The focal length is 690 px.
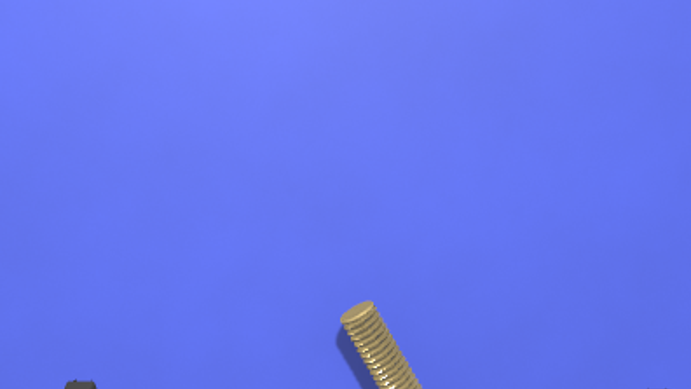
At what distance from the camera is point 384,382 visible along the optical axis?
0.678 feet

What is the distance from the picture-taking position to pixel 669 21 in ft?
0.742

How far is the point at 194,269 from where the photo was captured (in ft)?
0.696

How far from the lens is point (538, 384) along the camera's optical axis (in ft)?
0.750

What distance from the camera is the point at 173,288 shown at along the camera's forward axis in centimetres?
21.2

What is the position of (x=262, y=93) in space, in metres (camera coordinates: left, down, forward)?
(0.026, -0.031, 0.211)

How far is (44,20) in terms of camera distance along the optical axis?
20.2 centimetres

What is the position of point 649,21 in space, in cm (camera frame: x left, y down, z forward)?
(-9.7, -5.5, 22.5)

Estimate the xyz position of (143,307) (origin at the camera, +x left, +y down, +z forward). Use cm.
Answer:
(6.3, 3.5, 21.1)

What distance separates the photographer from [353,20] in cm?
21.3

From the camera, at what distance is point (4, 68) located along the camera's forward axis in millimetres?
202

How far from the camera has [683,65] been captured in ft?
0.747
